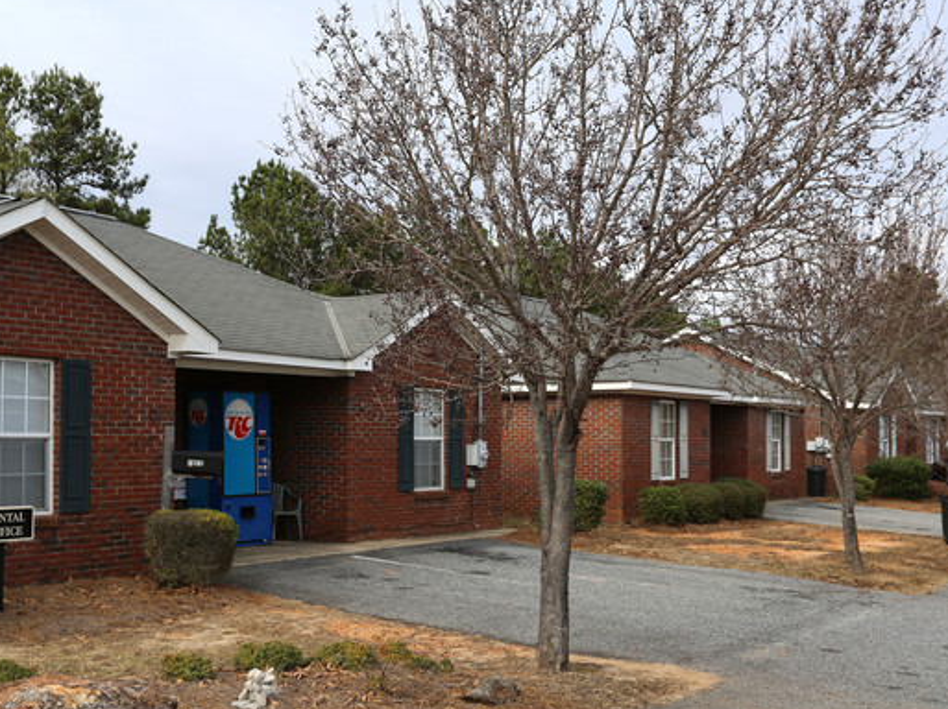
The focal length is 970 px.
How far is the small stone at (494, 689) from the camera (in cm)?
669.9
